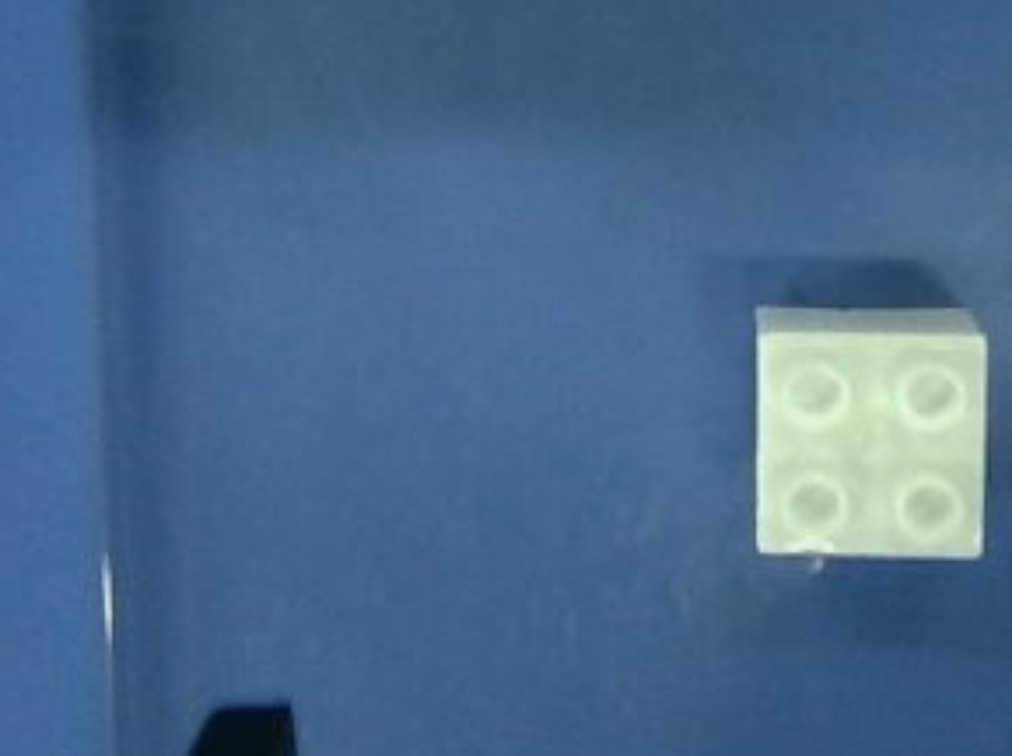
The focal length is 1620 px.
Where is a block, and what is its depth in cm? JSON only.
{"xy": [870, 393], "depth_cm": 24.0}
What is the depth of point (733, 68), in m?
0.256
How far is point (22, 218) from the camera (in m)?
0.239
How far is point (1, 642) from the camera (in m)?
0.241
